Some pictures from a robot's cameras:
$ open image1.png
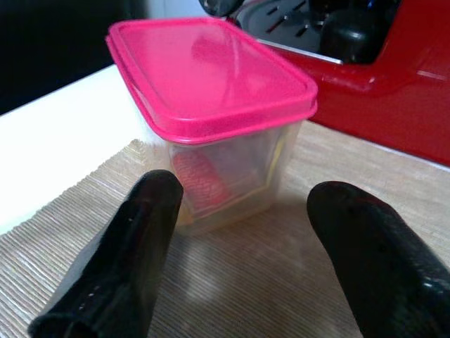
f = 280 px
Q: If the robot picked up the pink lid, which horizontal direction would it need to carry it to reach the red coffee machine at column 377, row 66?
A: right
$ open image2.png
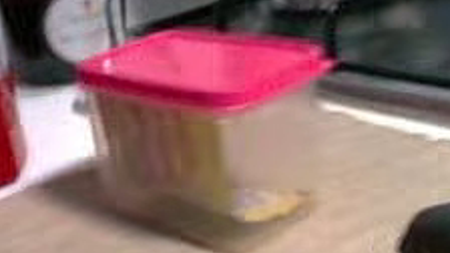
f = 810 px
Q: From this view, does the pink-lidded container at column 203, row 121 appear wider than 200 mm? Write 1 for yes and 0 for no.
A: 0
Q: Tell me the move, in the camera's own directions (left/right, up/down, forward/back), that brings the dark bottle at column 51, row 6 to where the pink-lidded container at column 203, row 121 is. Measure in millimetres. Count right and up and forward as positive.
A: (+78, -89, -242)
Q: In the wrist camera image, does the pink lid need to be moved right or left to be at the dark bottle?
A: left
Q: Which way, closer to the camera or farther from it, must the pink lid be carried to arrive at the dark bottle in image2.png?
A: farther
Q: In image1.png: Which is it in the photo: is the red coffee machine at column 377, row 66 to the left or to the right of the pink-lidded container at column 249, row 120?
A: right
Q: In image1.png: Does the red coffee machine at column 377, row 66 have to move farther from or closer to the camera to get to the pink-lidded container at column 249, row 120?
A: closer
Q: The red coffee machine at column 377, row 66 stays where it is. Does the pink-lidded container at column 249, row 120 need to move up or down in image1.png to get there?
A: up
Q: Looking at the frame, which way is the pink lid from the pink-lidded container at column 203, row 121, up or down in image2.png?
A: up
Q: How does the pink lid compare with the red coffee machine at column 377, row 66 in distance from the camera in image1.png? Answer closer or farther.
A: closer
